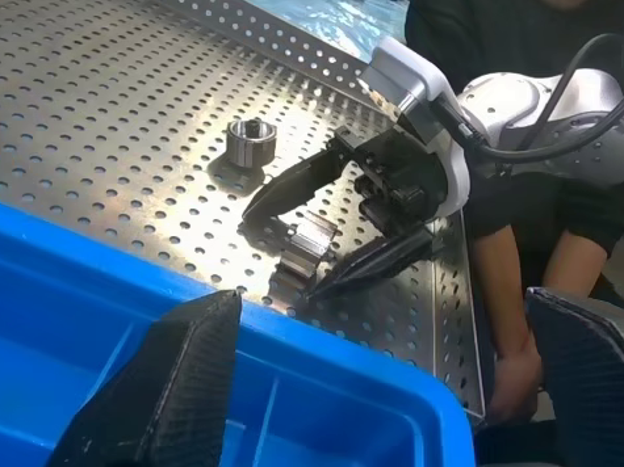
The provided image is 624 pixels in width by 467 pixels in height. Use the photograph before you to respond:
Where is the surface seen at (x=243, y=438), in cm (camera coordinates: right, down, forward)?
(-2.7, 8.1, 20.0)

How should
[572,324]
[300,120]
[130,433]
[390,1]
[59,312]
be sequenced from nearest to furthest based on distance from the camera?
[130,433]
[572,324]
[59,312]
[300,120]
[390,1]

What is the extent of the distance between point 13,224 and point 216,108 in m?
0.284

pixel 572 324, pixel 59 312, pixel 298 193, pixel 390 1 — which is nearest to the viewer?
pixel 572 324

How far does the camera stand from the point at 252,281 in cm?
29.7

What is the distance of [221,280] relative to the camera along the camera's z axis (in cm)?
28.9

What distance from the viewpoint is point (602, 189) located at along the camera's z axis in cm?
35.0

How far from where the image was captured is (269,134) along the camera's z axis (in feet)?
1.235

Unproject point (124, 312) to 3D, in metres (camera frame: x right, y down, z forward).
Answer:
(-0.066, 0.028, 0.181)

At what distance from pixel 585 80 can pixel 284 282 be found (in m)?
0.222

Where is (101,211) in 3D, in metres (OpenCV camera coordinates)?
(-0.118, -0.012, 0.292)

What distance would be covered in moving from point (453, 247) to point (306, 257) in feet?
0.488

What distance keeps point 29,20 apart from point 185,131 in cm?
16.9

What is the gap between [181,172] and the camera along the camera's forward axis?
1.150ft

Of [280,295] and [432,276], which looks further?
[432,276]

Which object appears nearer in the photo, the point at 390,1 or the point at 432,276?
the point at 432,276

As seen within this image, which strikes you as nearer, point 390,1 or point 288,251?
point 288,251

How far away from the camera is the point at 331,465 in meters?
0.207

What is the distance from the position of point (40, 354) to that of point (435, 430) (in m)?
0.151

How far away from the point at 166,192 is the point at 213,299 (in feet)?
0.810

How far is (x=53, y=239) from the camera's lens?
0.575ft

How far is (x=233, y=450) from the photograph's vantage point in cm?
19.5

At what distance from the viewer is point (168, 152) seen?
0.361m
